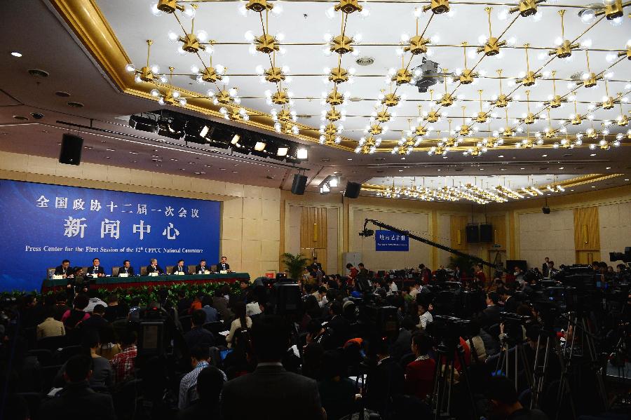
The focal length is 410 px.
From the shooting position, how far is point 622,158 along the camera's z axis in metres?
10.8

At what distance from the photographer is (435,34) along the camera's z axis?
5.25m

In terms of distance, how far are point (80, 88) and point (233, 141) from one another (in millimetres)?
2859

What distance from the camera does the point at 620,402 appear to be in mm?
3916

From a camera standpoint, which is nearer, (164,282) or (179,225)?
(164,282)

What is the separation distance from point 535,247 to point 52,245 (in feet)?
60.4

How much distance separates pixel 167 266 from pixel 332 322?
357 inches

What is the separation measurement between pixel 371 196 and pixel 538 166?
791cm

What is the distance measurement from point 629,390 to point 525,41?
4283mm

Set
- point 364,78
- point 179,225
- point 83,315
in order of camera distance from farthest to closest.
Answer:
point 179,225 > point 364,78 > point 83,315

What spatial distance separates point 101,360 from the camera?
133 inches

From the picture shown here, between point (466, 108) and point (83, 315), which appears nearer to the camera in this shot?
point (83, 315)

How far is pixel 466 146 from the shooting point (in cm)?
961

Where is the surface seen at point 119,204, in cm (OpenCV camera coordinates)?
(-586, -17, 1237)

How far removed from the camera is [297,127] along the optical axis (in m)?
8.52

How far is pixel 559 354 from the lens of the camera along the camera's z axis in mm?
3305

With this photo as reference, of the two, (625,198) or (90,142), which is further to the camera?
(625,198)

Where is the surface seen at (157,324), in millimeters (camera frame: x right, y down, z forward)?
(-942, 681, 2465)

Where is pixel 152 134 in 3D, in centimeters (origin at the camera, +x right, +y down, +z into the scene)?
(-344, -158, 873)

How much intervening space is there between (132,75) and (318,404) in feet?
19.7

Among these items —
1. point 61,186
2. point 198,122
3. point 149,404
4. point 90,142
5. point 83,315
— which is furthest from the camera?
point 61,186

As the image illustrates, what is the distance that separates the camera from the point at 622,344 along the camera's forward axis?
521 centimetres

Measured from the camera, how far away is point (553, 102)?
6.23 metres
